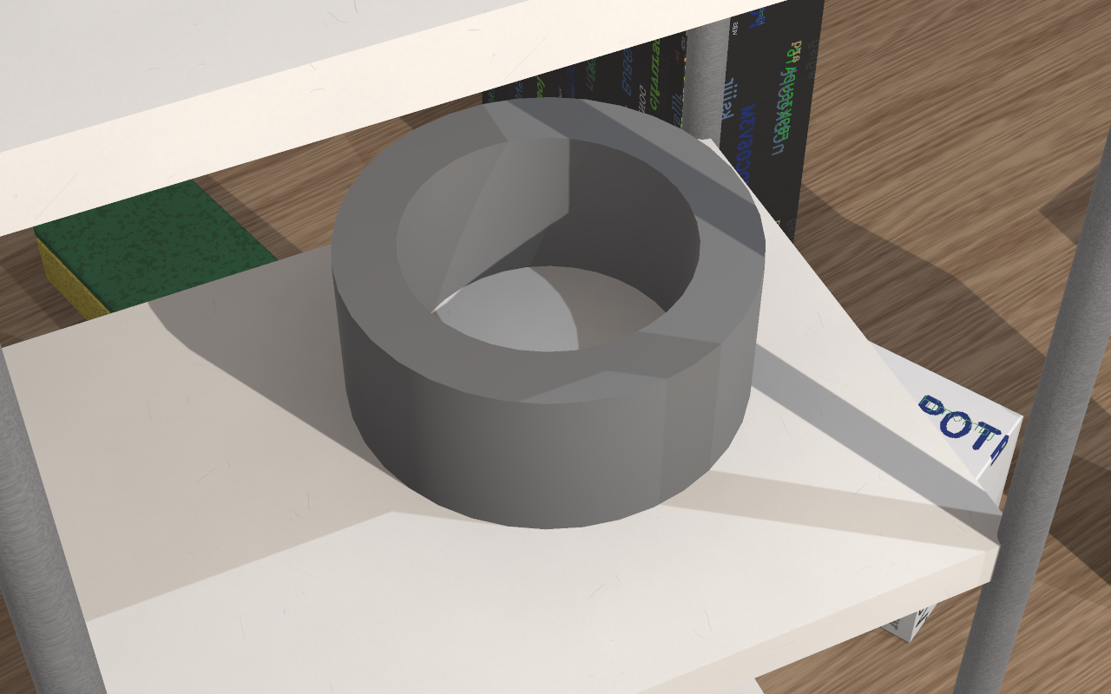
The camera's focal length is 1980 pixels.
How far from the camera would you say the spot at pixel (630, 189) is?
Close to 52.4 cm.
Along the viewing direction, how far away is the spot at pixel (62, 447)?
Somewhere near 51.1 cm.
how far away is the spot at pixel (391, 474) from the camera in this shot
The spot at pixel (391, 474) sits about 50.5 cm away.
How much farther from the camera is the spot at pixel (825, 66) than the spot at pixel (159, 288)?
14.8 cm farther.
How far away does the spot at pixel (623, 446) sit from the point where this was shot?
It's roughly 47.4 cm from the lens.
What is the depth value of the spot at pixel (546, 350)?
It's 53.4 cm away.
